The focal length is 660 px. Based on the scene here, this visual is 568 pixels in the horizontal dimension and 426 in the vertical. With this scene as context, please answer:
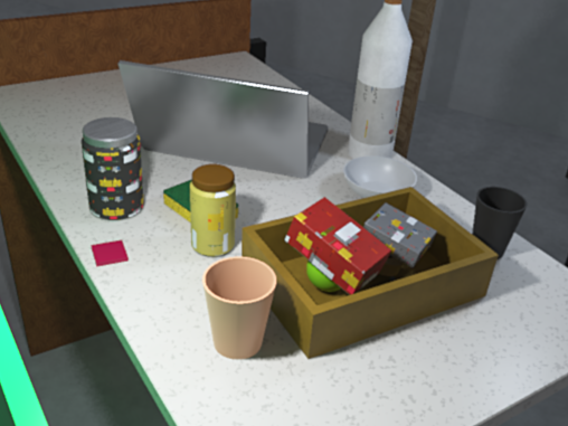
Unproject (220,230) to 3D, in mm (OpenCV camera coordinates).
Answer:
(-92, 26, 970)

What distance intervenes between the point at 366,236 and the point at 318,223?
2.64 inches

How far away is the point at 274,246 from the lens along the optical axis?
968 millimetres

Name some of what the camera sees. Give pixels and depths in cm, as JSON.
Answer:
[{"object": "box", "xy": [337, 245], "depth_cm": 85.2}, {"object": "cup", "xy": [238, 318], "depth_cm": 77.4}]

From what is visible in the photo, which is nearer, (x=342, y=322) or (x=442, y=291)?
(x=342, y=322)

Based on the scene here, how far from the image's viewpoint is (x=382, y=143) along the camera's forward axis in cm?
125.4

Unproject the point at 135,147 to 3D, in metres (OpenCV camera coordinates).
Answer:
(-0.226, -0.100, 1.015)

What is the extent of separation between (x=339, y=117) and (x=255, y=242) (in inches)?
23.93

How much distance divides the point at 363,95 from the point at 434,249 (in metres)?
0.343

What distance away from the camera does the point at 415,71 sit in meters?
2.369

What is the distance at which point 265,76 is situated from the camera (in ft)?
5.288

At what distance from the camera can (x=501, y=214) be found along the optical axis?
0.977 m

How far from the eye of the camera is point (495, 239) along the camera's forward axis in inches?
39.72

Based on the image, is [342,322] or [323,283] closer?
[342,322]

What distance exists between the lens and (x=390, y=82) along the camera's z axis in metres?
1.186

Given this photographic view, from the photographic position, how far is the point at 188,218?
106.6 centimetres

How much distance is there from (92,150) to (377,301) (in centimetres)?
47.8
